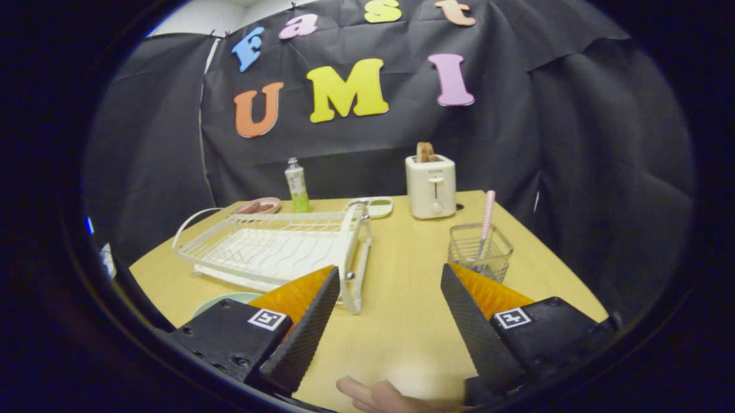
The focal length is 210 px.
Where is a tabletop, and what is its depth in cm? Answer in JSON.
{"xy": [399, 330], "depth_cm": 20.2}
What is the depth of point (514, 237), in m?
0.418
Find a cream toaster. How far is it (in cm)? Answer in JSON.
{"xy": [430, 185], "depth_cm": 54.3}
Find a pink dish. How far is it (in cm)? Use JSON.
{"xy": [258, 206], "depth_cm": 72.4}
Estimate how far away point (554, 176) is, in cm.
70.1
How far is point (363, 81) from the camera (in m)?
0.774
